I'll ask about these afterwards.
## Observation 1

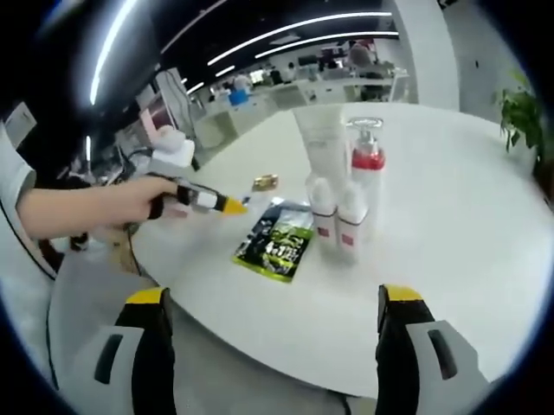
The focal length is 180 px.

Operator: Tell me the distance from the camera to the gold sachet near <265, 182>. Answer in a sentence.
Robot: The gold sachet near <265, 182> lies at roughly 455 mm from the camera.
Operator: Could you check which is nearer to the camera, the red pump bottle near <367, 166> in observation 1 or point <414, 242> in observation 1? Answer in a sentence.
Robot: Depth-wise, of the red pump bottle near <367, 166> in observation 1 and point <414, 242> in observation 1, the nearer is the red pump bottle near <367, 166> in observation 1.
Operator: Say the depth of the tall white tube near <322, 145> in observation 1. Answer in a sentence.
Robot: The tall white tube near <322, 145> in observation 1 appears at a camera distance of 197 mm.
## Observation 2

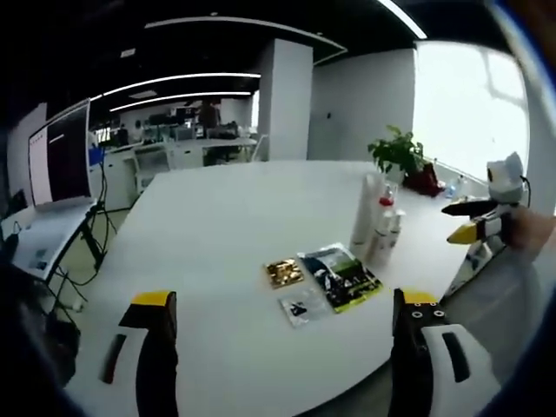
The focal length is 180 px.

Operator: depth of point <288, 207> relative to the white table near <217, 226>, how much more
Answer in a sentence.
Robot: Relative to the camera, point <288, 207> is deeper than the white table near <217, 226> by 125 mm.
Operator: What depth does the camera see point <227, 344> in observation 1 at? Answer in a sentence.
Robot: Point <227, 344> in observation 1 lies at roughly 189 mm from the camera.
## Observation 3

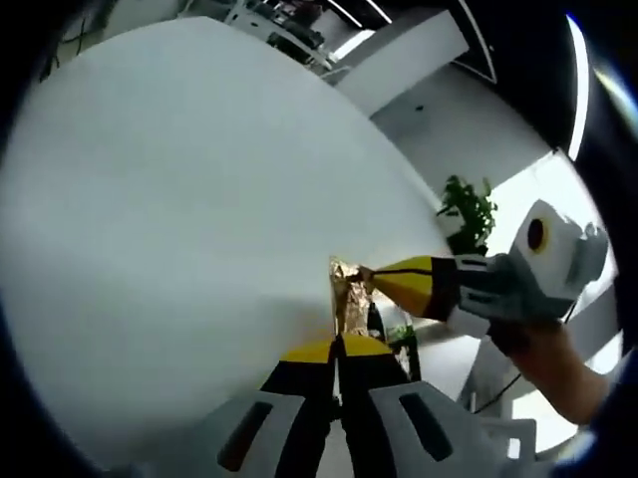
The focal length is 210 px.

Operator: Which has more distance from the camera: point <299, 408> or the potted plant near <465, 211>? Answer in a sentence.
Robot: Comparing point <299, 408> and the potted plant near <465, 211>, the more distant object is the potted plant near <465, 211>.
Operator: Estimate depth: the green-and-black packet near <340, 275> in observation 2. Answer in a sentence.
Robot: The estimated depth of the green-and-black packet near <340, 275> in observation 2 from the camera is 324 mm.
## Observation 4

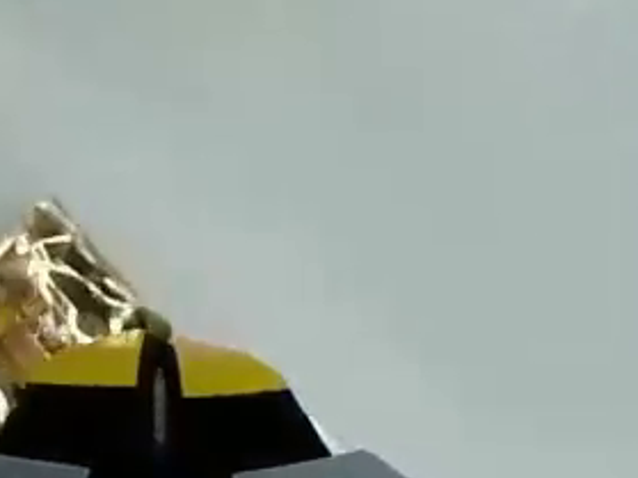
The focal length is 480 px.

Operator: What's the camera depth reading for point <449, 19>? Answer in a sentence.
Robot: From the viewpoint of this photo, point <449, 19> is 227 mm away.
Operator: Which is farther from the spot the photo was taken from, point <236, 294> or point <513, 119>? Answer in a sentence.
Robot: Comparing point <513, 119> and point <236, 294>, the more distant object is point <513, 119>.
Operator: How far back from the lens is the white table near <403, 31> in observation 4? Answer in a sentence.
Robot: In camera coordinates, the white table near <403, 31> in observation 4 has a depth of 213 mm.
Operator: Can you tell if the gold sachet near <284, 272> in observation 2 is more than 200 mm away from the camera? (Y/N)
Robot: Y
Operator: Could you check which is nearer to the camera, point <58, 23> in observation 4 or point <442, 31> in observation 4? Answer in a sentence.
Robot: Of point <58, 23> in observation 4 and point <442, 31> in observation 4, the one in front from the camera's view is point <58, 23> in observation 4.
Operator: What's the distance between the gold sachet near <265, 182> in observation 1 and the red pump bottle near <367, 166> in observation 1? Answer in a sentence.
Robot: The distance from the gold sachet near <265, 182> in observation 1 to the red pump bottle near <367, 166> in observation 1 is 307 mm.
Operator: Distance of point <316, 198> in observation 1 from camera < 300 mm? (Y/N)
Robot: Y
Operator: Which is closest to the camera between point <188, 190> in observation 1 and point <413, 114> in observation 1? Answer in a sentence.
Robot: Between point <188, 190> in observation 1 and point <413, 114> in observation 1, the lens is nearest to point <188, 190> in observation 1.
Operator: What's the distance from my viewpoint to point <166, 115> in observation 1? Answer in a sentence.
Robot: The camera's distance to point <166, 115> in observation 1 comes out to 559 mm.
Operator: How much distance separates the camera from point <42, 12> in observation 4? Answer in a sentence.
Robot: The distance between the lens and point <42, 12> in observation 4 is 167 mm.
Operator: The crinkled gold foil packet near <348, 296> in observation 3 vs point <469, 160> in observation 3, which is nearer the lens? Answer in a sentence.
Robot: Measured from the camera, the closer of the crinkled gold foil packet near <348, 296> in observation 3 and point <469, 160> in observation 3 is the crinkled gold foil packet near <348, 296> in observation 3.
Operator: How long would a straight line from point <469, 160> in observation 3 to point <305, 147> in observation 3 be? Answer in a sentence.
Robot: A straight line from point <469, 160> in observation 3 to point <305, 147> in observation 3 would be 2713 mm long.
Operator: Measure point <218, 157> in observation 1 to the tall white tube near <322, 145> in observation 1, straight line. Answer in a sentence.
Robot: Point <218, 157> in observation 1 and the tall white tube near <322, 145> in observation 1 sit about 648 mm from each other.
